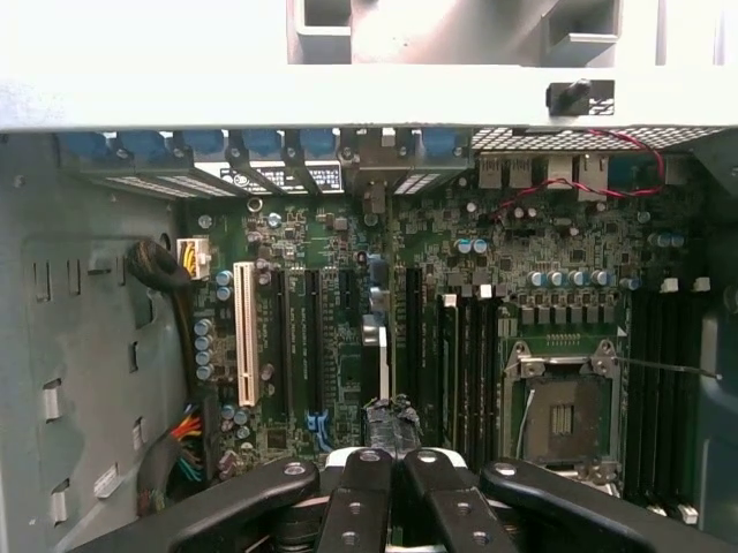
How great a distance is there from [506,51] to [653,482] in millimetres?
295

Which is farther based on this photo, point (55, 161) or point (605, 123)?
point (55, 161)

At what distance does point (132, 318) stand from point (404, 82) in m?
0.173

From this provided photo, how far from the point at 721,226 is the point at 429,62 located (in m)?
0.204

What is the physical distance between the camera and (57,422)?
163 millimetres

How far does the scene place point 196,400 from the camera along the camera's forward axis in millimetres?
264

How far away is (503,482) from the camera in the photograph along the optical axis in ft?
0.319

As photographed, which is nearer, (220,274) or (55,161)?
(55,161)

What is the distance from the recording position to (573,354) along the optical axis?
288mm

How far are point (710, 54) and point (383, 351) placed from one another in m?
0.295

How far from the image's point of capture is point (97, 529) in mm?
185

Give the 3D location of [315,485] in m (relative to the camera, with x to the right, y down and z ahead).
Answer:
(-0.011, 0.044, 0.097)

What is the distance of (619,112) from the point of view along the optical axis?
0.128 m

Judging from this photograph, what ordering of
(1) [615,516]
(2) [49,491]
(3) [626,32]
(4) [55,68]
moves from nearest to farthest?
1. (1) [615,516]
2. (4) [55,68]
3. (2) [49,491]
4. (3) [626,32]

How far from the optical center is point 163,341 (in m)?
0.252

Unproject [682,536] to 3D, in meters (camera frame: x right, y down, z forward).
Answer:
(0.054, 0.044, 0.078)

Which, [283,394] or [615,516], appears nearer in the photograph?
[615,516]

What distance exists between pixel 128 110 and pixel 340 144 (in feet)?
0.229

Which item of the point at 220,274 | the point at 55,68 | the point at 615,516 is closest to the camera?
the point at 615,516

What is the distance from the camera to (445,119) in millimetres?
126

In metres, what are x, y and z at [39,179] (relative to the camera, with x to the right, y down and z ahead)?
(-0.114, -0.036, 0.155)

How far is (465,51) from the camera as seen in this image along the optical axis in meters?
0.285

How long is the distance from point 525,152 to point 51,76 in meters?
0.209
